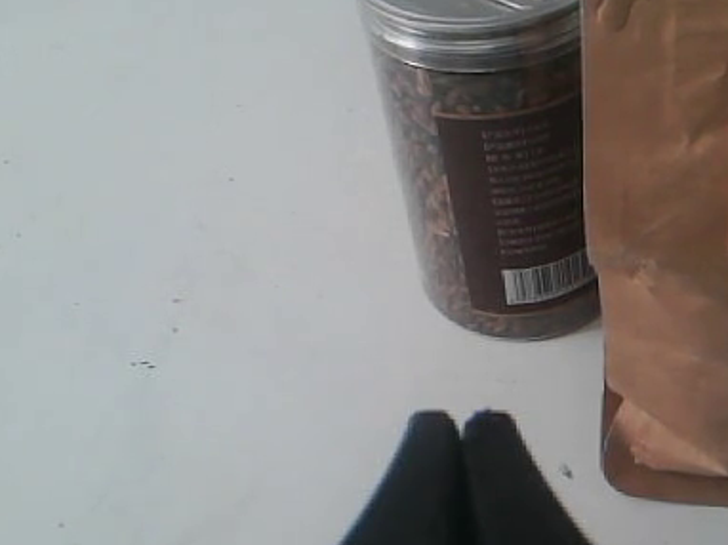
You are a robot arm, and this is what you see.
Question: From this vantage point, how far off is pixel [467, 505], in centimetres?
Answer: 9.2 cm

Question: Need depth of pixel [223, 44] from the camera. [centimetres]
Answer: 47.8 cm

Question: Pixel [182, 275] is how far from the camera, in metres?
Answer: 0.353 m

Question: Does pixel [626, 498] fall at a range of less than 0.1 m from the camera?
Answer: no

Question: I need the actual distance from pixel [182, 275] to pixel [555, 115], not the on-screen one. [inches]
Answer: 6.7 in

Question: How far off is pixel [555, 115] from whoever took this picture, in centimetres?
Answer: 23.5 cm

